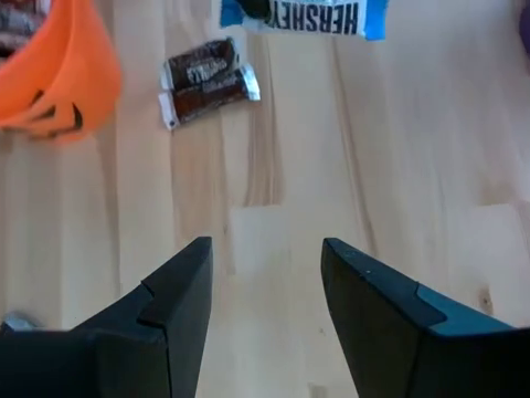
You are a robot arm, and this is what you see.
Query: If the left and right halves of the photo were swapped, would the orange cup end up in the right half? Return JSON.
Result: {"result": "yes"}
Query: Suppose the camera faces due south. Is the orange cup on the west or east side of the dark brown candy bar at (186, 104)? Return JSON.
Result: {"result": "east"}
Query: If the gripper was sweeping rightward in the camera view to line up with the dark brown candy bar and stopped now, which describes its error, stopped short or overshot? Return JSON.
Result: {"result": "overshot"}
